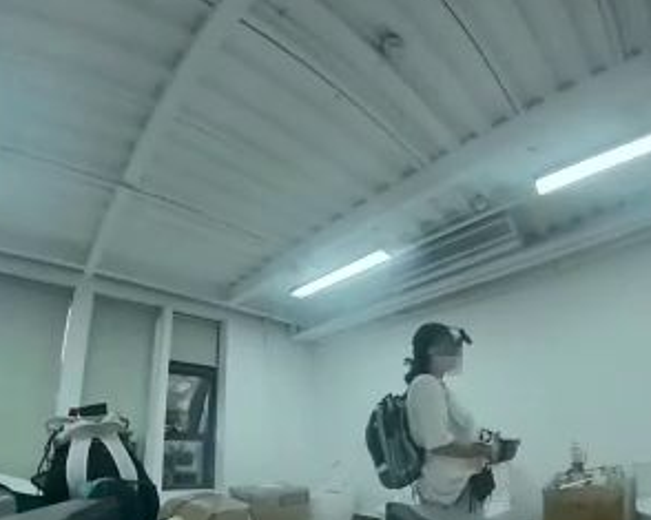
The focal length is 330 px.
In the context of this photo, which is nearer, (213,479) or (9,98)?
(9,98)

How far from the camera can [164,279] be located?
11.152 feet

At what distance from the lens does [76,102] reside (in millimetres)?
1608

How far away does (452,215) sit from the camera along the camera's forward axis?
294.2 cm

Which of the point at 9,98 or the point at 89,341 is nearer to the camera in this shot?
the point at 9,98

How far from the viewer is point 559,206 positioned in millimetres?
2787

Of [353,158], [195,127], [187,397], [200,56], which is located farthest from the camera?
[187,397]

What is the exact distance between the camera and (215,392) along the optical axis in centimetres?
362.3

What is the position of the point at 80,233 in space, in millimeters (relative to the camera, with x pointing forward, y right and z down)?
(2621, -2213, -349)

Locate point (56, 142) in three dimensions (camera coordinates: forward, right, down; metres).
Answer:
(1.791, -1.700, -0.879)

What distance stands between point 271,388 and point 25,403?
281.7 centimetres

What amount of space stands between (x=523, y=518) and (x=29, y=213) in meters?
5.08

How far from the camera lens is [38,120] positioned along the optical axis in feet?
5.28

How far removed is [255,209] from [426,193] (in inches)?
51.40

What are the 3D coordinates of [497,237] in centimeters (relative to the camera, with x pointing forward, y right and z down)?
(281.9, 144.7, -22.4)

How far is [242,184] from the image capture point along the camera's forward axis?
8.153 ft

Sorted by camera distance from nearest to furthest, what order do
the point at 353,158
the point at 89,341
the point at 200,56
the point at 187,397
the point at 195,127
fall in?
the point at 200,56, the point at 195,127, the point at 353,158, the point at 89,341, the point at 187,397

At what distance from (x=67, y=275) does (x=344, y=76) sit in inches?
120.01

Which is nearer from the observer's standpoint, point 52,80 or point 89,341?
point 52,80

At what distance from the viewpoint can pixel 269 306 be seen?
417.9 centimetres

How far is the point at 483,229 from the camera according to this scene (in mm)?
2898

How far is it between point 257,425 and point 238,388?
21.10 inches

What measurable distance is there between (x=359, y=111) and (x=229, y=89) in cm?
75.7
